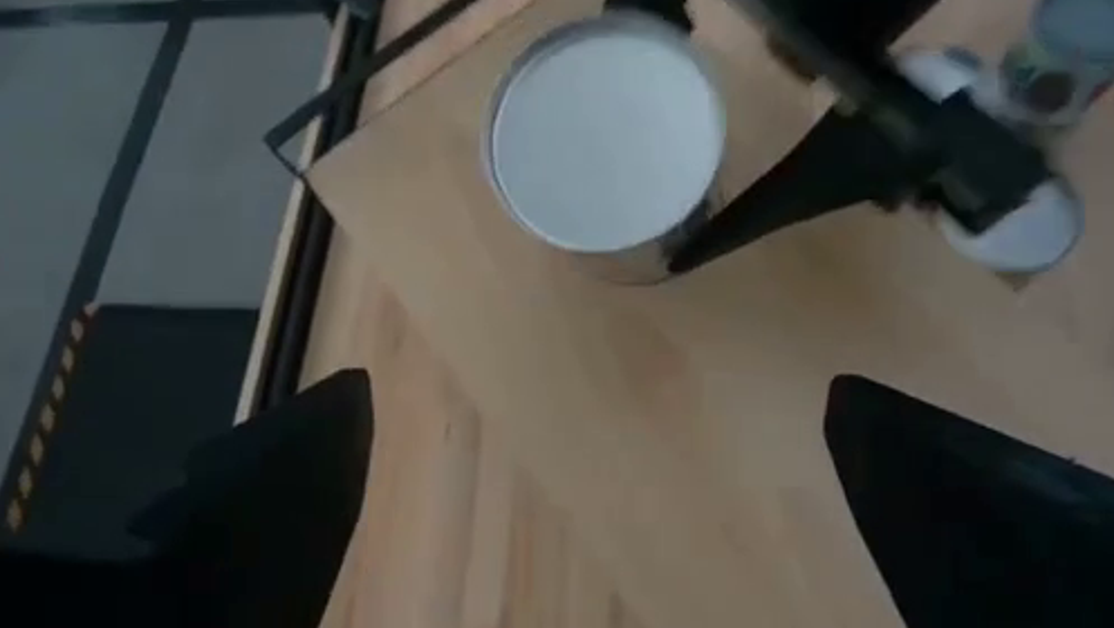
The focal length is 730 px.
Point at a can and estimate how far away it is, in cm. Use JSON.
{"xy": [604, 133], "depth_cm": 19.9}
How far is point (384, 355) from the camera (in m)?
0.479
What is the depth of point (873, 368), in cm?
27.9
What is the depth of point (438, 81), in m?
0.371
